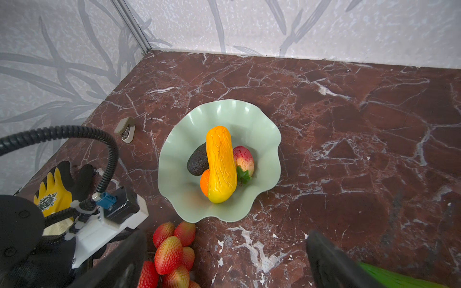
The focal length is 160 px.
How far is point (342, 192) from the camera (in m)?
0.266
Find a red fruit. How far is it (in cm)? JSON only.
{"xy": [168, 254], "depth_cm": 20.9}
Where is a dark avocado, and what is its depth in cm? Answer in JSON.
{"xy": [197, 163], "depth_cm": 30.4}
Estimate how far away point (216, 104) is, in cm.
34.9
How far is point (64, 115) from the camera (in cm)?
56.5
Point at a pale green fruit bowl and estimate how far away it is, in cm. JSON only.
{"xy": [255, 133], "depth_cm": 31.9}
